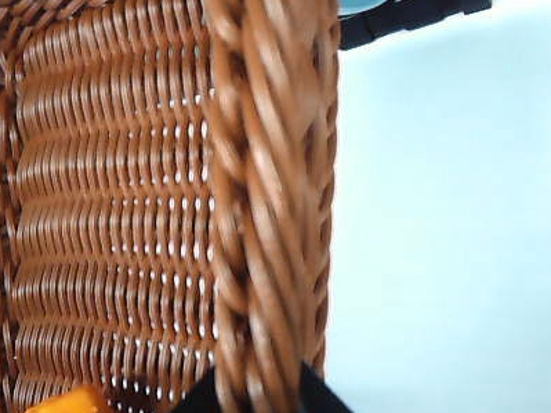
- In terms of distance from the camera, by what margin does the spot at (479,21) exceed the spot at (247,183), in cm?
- 28.7 cm
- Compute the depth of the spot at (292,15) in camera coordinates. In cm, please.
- 10.4 cm
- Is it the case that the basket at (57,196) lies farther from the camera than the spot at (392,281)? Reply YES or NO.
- NO
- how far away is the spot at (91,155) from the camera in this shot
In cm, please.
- 21.5 cm
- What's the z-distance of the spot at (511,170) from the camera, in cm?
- 33.5 cm
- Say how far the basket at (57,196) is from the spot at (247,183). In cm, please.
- 14.5 cm
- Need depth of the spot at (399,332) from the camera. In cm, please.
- 32.9 cm
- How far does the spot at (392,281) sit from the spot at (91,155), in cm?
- 19.2 cm
